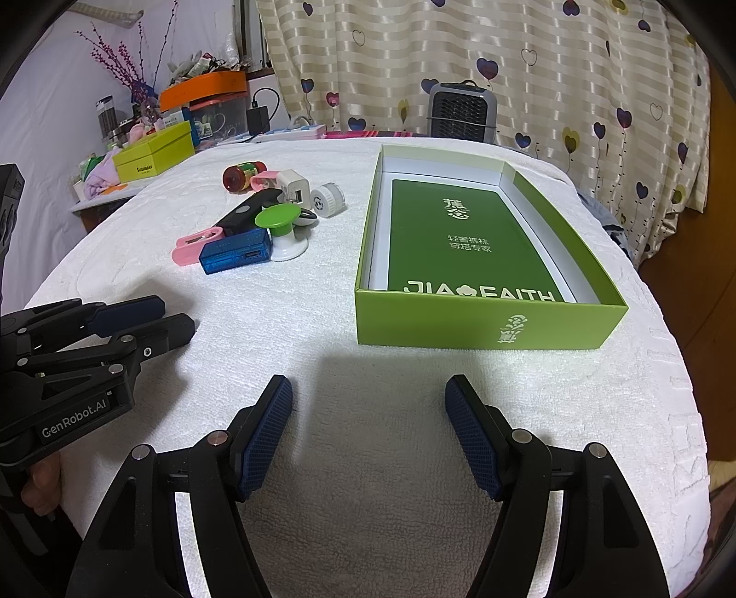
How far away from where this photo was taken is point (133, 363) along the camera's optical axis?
9.1 centimetres

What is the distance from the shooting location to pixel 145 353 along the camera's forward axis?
10.5 cm

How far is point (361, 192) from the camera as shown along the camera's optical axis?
264 millimetres

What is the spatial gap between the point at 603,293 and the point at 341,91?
76.0 cm

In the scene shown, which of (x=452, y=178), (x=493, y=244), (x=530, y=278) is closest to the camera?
(x=530, y=278)

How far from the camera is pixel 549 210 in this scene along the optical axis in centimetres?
18.5

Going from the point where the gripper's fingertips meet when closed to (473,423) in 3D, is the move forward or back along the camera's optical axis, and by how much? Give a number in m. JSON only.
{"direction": "back", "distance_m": 0.046}

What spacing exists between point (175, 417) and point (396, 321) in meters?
0.12

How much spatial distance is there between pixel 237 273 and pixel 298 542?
16.5cm

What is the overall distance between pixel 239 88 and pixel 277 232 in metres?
0.85

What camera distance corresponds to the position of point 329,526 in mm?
78

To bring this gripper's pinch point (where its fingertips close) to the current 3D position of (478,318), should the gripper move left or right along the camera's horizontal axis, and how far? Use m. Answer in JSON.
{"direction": "right", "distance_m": 0.047}

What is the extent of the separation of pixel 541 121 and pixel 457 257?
72.3cm

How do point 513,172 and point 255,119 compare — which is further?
point 255,119

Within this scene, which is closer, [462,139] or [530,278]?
[530,278]

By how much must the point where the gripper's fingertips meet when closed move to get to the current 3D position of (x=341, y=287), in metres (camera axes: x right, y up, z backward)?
(-0.016, 0.049, -0.038)

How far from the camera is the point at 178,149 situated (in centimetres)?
52.6

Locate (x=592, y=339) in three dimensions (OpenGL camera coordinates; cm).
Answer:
(12.4, -1.7, -11.8)

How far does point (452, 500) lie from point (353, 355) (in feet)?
0.26

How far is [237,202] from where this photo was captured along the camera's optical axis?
267mm

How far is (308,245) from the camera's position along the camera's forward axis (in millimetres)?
201

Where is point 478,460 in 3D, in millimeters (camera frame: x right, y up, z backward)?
(35, -48, -75)

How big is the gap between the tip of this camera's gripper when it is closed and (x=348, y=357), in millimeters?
17

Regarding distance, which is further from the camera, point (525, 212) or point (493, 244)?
point (525, 212)

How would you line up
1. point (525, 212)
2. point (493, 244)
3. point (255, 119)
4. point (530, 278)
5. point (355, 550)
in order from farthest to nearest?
point (255, 119) → point (525, 212) → point (493, 244) → point (530, 278) → point (355, 550)

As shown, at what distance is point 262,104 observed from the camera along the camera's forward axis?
712mm

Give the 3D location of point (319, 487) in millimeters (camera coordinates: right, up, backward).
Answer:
(-18, -67, -90)
